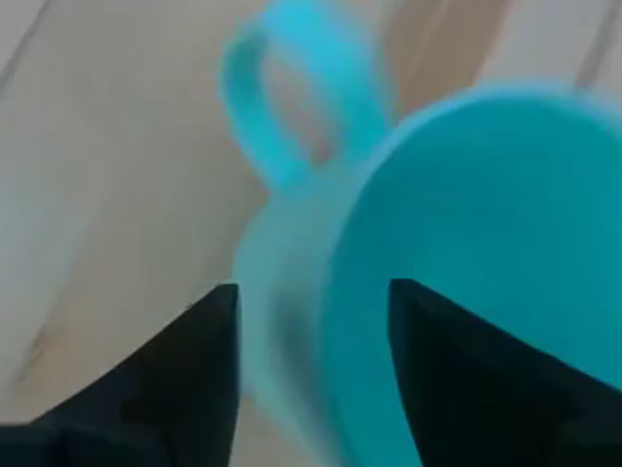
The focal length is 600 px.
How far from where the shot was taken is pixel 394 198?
0.14 m

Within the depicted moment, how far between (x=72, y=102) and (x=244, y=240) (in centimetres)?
6.4

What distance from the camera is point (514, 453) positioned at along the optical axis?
6.7 cm

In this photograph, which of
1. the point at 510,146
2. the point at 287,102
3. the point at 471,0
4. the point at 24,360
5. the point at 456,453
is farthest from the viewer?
the point at 471,0

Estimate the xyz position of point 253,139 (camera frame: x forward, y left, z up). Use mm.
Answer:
(166, 16, 27)

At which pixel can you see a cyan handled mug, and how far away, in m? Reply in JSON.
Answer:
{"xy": [528, 251], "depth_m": 0.144}

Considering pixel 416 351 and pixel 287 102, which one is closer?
pixel 416 351

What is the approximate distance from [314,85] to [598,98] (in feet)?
0.36

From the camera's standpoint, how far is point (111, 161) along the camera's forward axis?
0.549 feet

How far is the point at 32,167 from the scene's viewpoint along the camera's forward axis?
160 mm

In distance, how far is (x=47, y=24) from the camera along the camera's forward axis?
6.40 inches

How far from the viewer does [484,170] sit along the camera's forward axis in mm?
137

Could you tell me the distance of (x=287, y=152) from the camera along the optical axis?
0.561 ft

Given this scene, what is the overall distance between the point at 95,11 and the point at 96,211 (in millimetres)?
59

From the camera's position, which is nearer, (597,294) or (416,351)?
(416,351)

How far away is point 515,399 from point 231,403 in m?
0.04

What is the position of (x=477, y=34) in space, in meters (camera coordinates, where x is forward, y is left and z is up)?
(0.210, -0.057, 0.070)

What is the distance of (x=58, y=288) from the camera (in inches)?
6.33
